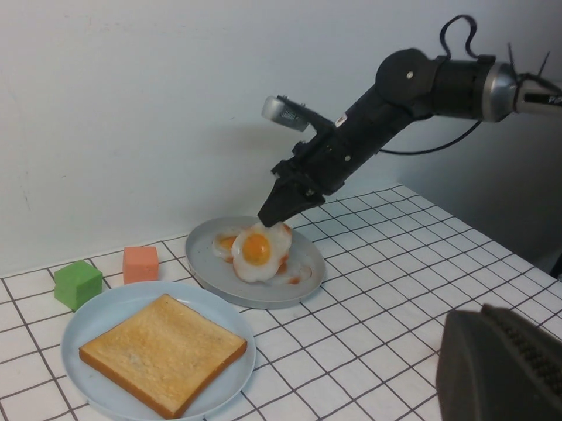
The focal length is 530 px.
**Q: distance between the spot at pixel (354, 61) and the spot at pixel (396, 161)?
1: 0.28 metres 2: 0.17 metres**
1

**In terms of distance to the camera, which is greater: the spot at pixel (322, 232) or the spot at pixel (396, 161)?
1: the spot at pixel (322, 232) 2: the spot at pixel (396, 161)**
2

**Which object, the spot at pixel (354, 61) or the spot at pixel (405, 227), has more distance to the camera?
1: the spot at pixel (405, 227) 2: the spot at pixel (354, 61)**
1

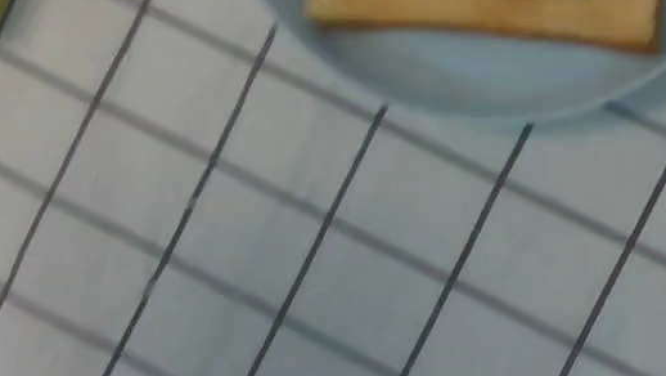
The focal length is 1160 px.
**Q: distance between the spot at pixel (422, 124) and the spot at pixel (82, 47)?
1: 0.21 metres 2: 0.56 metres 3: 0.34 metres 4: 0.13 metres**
4

